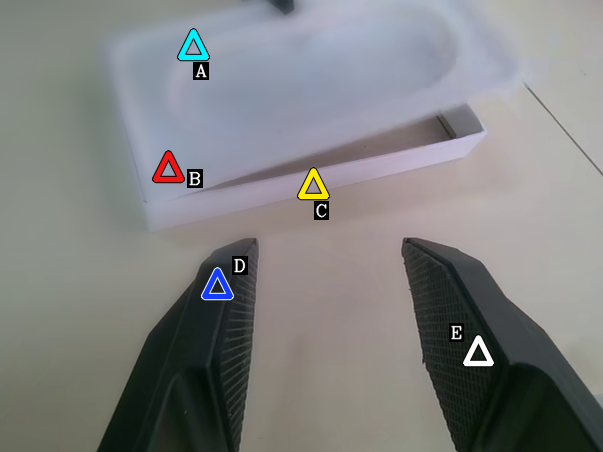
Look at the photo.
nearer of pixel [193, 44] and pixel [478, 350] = pixel [478, 350]
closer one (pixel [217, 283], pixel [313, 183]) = pixel [217, 283]
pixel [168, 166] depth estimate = 5.8 in
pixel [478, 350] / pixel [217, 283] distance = 1.8 in
